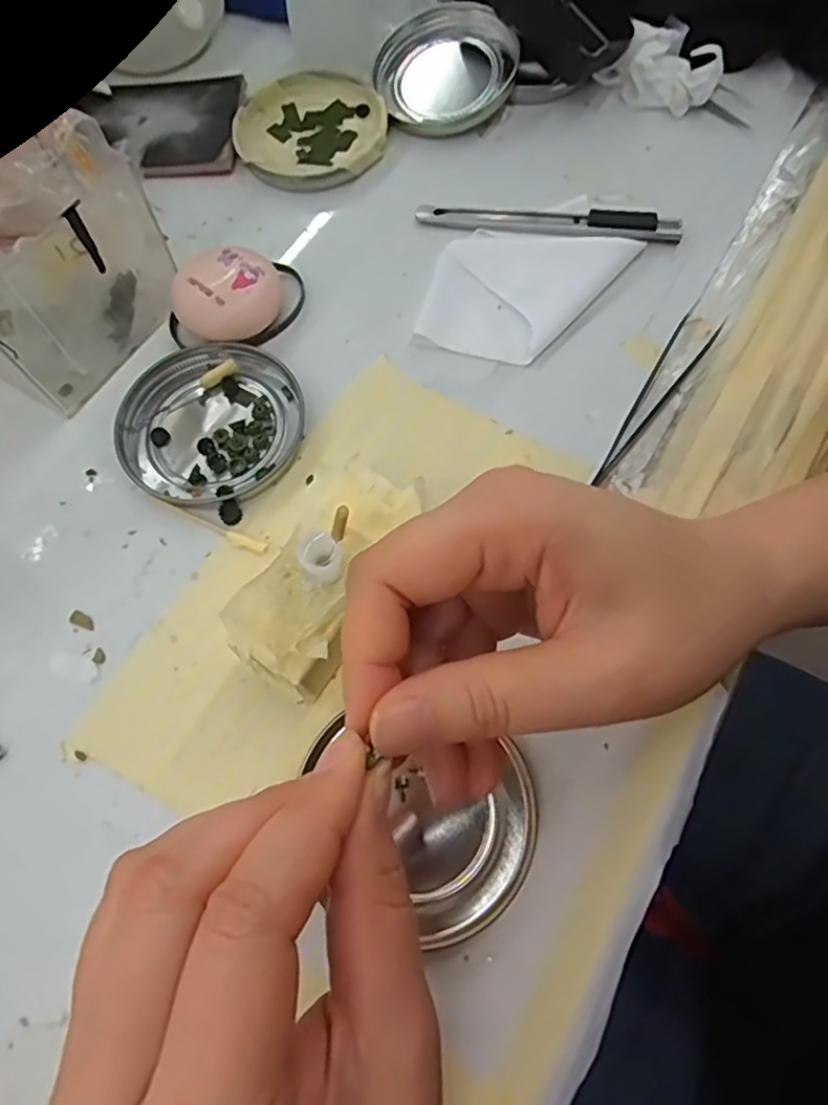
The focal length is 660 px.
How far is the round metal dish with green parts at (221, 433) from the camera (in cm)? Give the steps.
Endpoints: (113, 433), (304, 433)
Actual size: about 8.3 cm
Size in pixels = 304 - 113 = 191 px
Depth = focal length * actual size / size in pixels = 660 * 8.3 / 191 = 28.7 cm
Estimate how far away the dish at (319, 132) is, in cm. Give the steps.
Endpoints: (232, 129), (388, 129)
Actual size: about 8.3 cm
Size in pixels = 388 - 232 = 156 px
Depth = focal length * actual size / size in pixels = 660 * 8.3 / 156 = 35.1 cm
